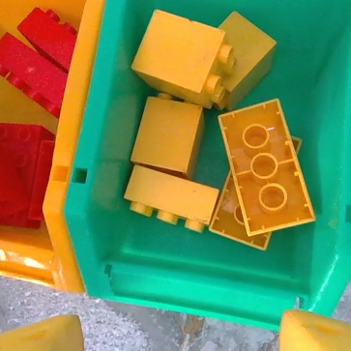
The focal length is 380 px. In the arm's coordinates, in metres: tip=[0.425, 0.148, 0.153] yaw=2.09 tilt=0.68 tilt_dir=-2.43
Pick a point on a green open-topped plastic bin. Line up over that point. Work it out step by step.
Green open-topped plastic bin: at (340, 149)
Where the gripper would land: (210, 302)
Offset right in the image ~ 0.059 m
Offset up in the image ~ 0.062 m
Image right, in the arm's axes = (cos(yaw), sin(yaw)) = (cos(2.09), sin(2.09)) = (-0.496, 0.868)
Image up, in the arm's axes = (-sin(yaw), cos(yaw)) = (-0.868, -0.496)
Move = offset right * image right + offset up * image up = 0.059 * (-0.496, 0.868) + 0.062 * (-0.868, -0.496) = (-0.083, 0.020) m
Goal = tip + move = (0.425, 0.148) + (-0.083, 0.020) = (0.342, 0.168) m
Length of the move = sqrt((-0.083)**2 + 0.020**2) = 0.085 m
Lined up before moving (within 0.02 m)? 0.085 >= 0.02, so no
